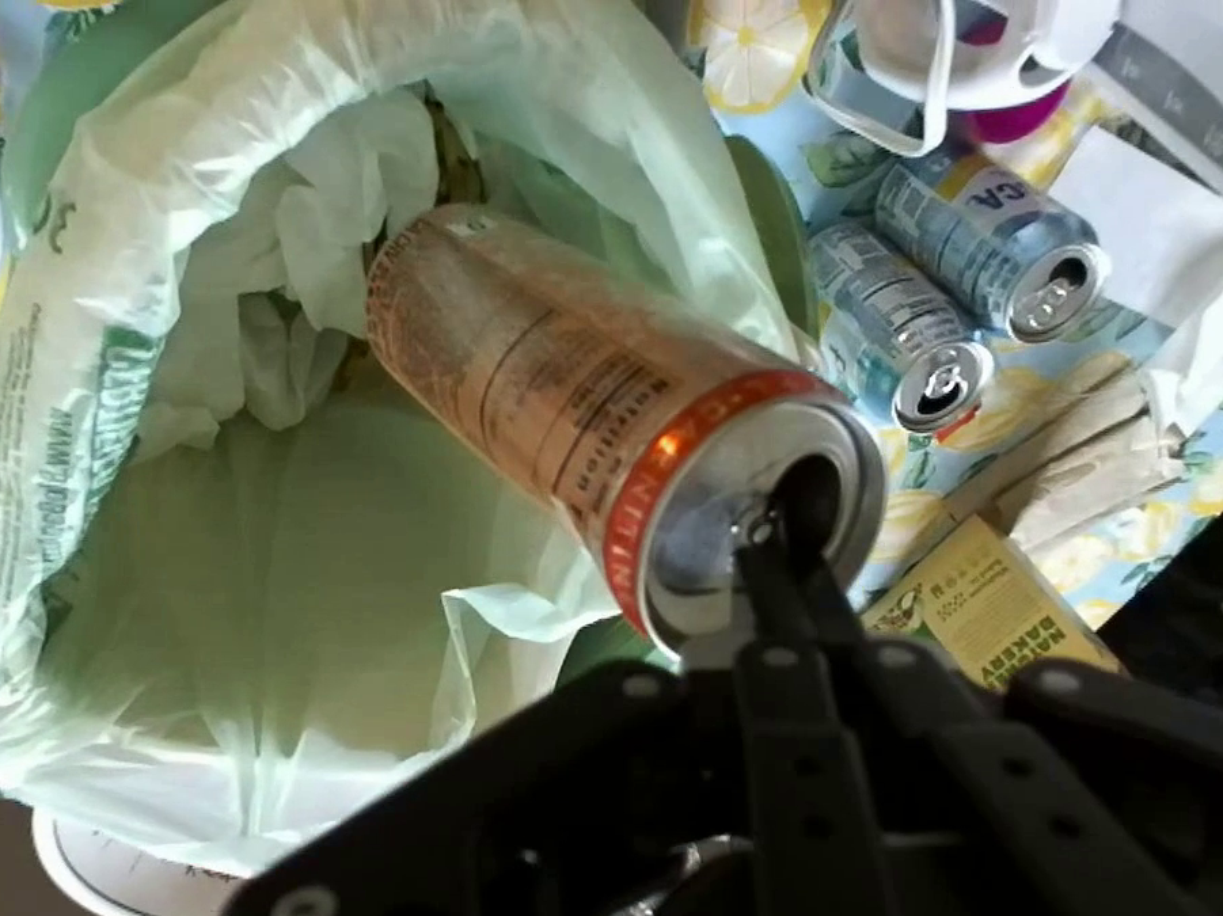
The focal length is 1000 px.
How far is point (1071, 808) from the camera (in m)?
0.091
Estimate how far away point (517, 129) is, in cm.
27.6
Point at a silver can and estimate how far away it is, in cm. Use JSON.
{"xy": [1009, 249], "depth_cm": 45.8}
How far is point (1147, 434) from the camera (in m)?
0.749
